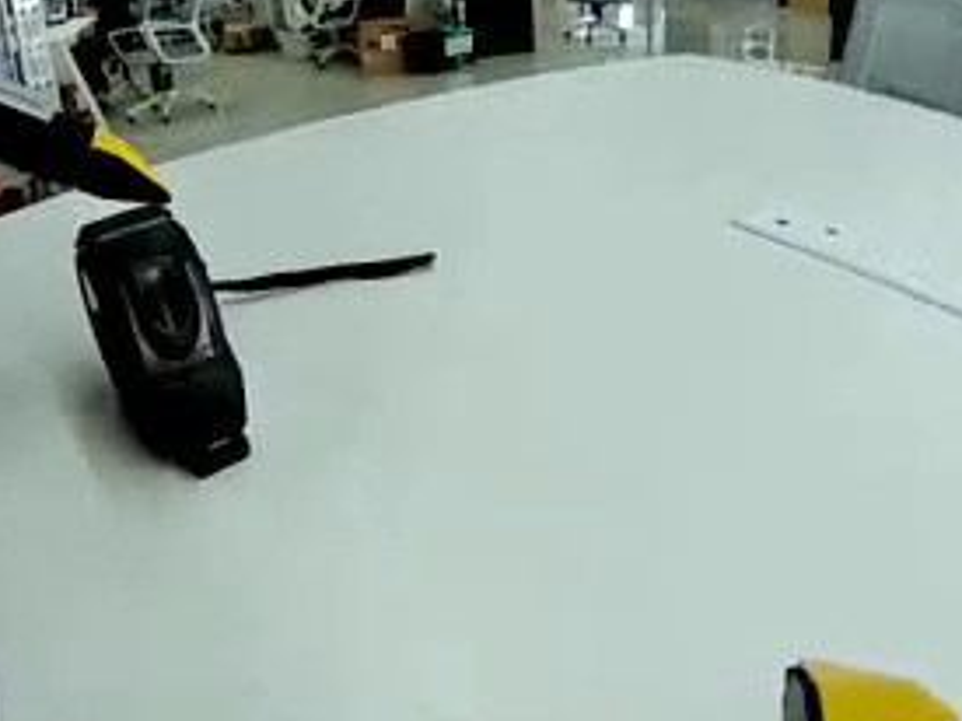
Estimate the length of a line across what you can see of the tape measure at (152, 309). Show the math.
Physical size ~ 10.4 cm
Endpoints: (120, 216), (208, 471)
Apparent size = sqrt((208 - 120)**2 + (471 - 216)**2) = 270 px
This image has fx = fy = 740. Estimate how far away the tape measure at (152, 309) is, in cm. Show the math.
Depth = focal length * physical size / apparent size = 740 * 10.4 / 270 = 28.5 cm
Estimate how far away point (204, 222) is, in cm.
51.3
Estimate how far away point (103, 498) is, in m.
0.264
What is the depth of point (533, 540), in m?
0.233
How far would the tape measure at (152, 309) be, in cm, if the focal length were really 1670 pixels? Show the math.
Depth = focal length * physical size / apparent size = 1670 * 10.4 / 270 = 64.3 cm
